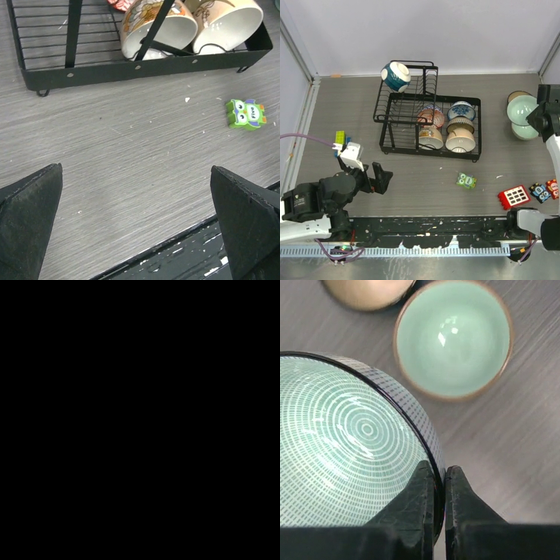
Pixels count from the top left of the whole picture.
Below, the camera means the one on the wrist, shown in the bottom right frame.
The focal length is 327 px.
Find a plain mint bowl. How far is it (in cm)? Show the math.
Pixel: (453, 337)
Edge pixels: (394, 338), (512, 338)
Span in pixels = 512 - 394 = 118 px
Physical span ≈ 11.5 cm
Depth = focal length * physical span / span in pixels = 327 * 11.5 / 118 = 31.9 cm
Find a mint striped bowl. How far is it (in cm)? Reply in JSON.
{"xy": [321, 440], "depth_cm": 17.3}
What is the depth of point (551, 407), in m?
0.36
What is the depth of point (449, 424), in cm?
38.8
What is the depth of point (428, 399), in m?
0.39
